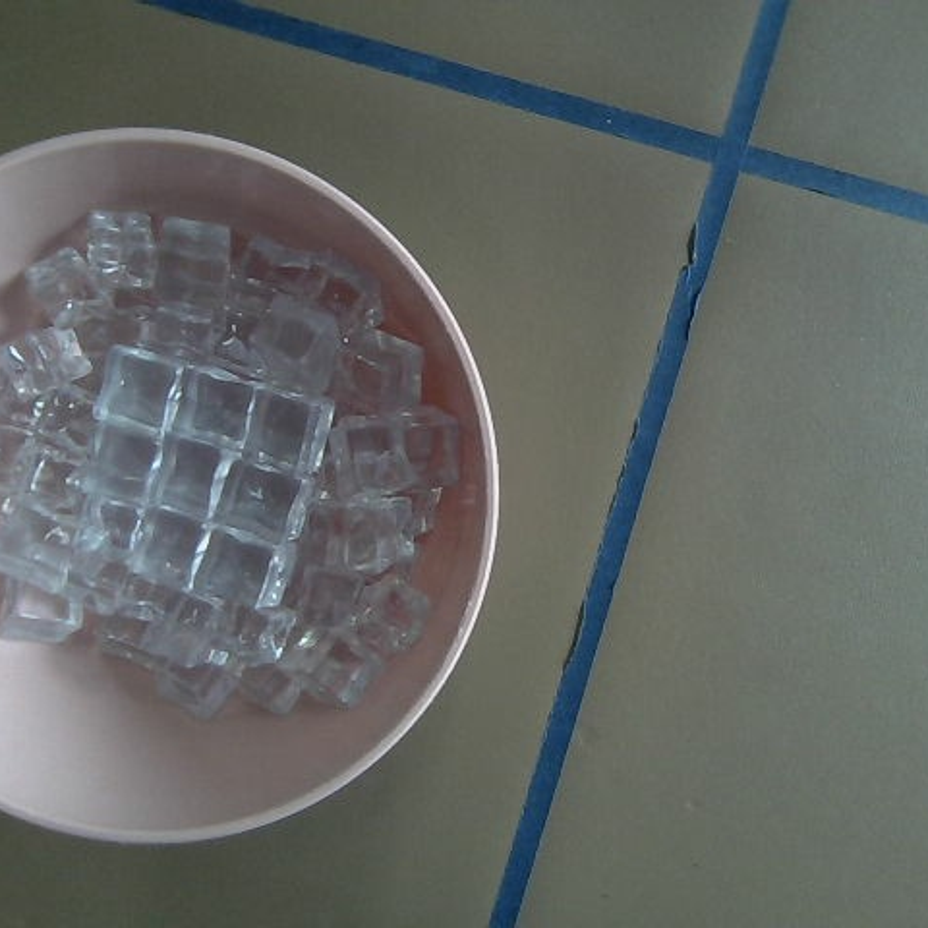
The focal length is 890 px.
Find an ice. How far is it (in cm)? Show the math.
Location: (118, 236)
Opposite edges: (121, 211), (121, 287)
Size in the image = 287 - 211 = 76 px
True size ≈ 2.4 cm
Distance = focal length * true size / size in the image = 890 * 2.4 / 76 = 28.1 cm
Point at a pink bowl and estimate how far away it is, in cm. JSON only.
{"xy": [58, 735], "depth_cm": 29.1}
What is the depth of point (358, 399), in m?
0.294
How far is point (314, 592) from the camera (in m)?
0.299
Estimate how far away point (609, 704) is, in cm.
34.4
